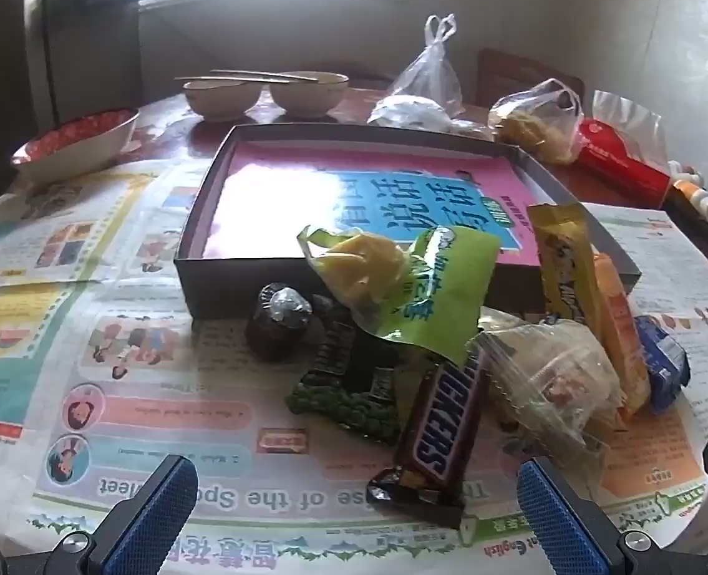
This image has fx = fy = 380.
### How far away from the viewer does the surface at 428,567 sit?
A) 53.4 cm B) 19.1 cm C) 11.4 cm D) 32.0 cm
C

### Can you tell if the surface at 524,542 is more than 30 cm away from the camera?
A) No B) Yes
A

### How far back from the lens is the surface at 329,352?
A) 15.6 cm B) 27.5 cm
A

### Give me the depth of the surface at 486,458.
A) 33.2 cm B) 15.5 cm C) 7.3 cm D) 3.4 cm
B

